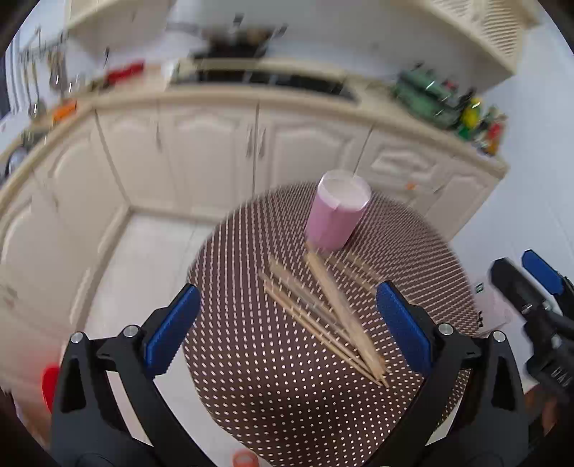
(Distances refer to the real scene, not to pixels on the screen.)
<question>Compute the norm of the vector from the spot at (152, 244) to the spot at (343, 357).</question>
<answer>~115.0 centimeters</answer>
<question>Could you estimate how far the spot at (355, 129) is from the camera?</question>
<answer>~69.9 centimeters</answer>
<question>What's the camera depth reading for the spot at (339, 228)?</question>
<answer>~33.6 centimeters</answer>
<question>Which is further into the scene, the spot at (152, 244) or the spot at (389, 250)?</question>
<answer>the spot at (152, 244)</answer>
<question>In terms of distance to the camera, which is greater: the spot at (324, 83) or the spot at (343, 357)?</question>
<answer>the spot at (324, 83)</answer>
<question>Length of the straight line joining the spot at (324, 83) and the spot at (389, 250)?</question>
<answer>~75.8 centimeters</answer>
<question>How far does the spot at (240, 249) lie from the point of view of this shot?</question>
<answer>~36.0 centimeters</answer>
